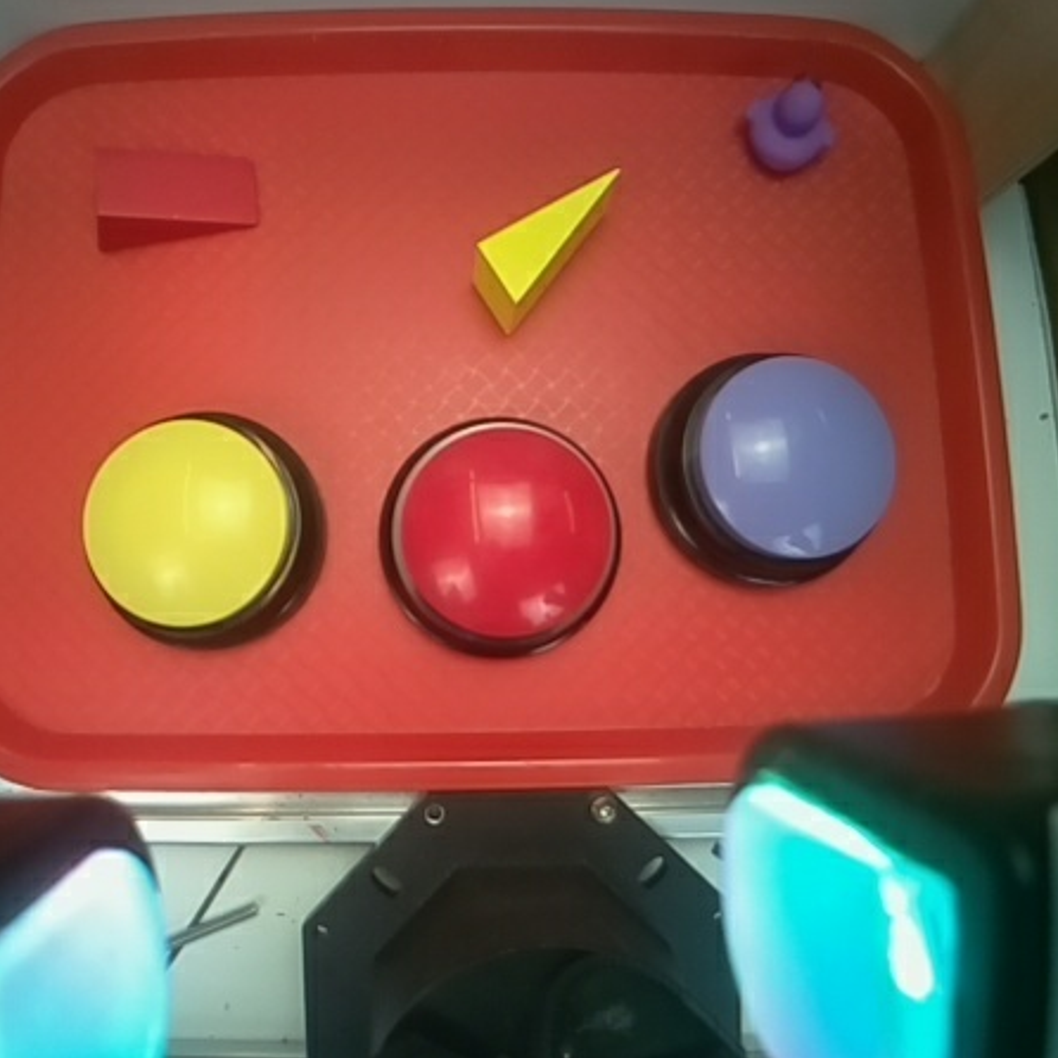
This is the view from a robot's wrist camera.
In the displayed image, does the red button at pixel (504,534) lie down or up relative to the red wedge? down
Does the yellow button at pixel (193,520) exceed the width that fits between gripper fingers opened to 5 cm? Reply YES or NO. YES
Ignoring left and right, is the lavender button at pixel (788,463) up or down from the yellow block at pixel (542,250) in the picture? down
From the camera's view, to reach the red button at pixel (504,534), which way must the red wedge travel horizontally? right
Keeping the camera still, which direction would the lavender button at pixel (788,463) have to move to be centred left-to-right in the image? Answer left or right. left
